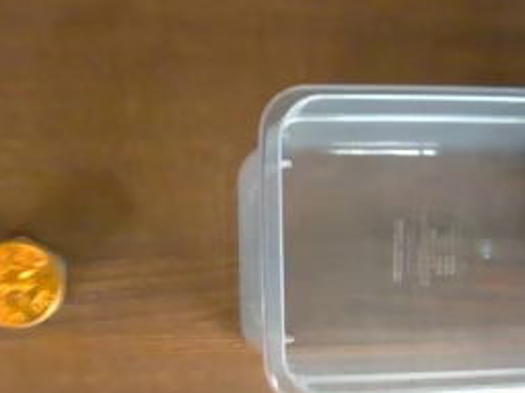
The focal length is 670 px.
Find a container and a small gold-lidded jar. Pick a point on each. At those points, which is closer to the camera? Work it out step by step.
Container: at (414, 262), depth: about 38.9 cm
Small gold-lidded jar: at (17, 276), depth: about 30.1 cm
Compare the depths: 30.1 < 38.9
Closer: small gold-lidded jar
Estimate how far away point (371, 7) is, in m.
0.38
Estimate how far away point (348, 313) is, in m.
0.38
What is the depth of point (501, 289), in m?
0.40
